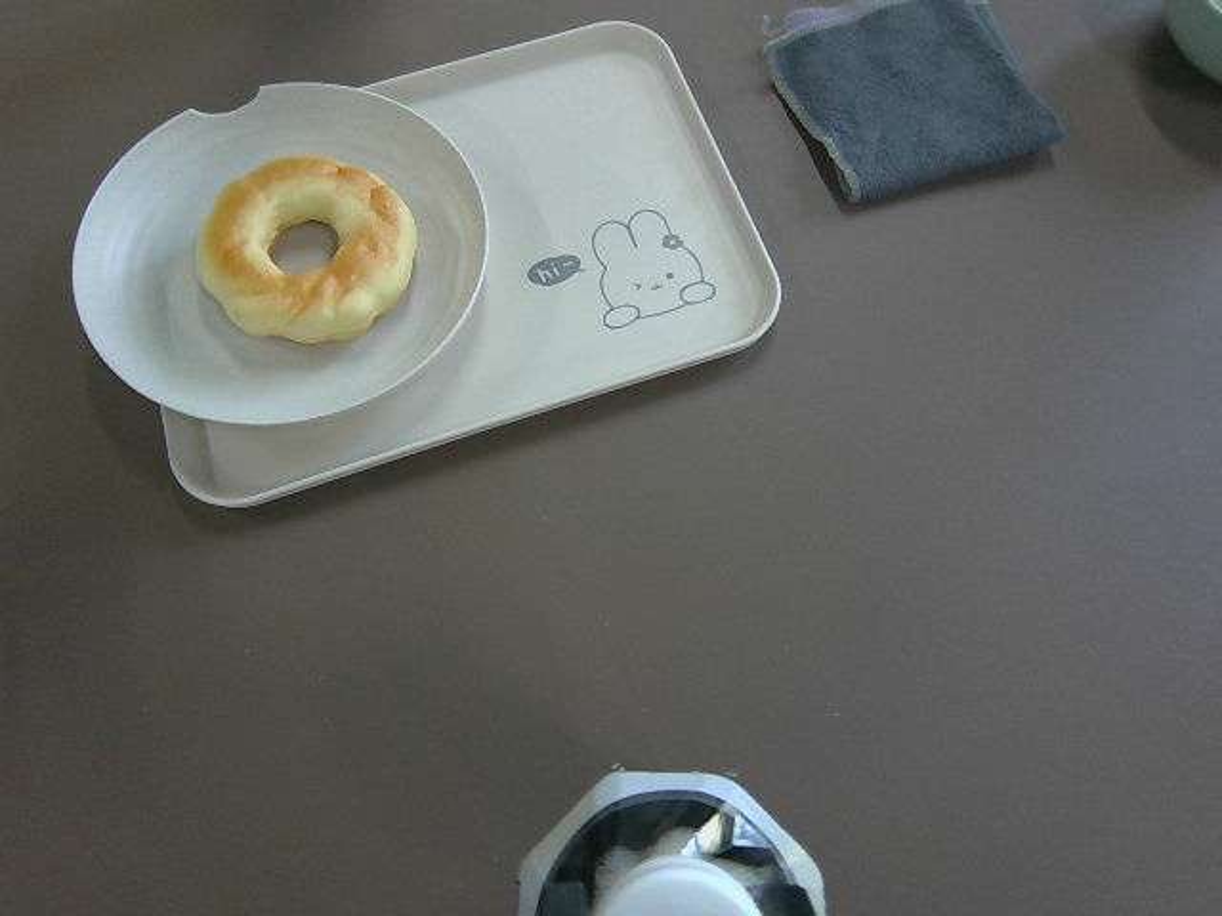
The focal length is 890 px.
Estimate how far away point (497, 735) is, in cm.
38.0
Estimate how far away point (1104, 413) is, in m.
0.427
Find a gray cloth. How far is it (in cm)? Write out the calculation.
Position in the image: (909, 90)
Opposite edges: (797, 116), (1011, 53)
Span in the image = sqrt((1011 - 797)^2 + (116 - 53)^2) = 223 px
Real span ≈ 12.8 cm
Distance = focal length * real span / span in the image = 890 * 12.8 / 223 = 51.1 cm
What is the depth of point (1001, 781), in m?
0.370
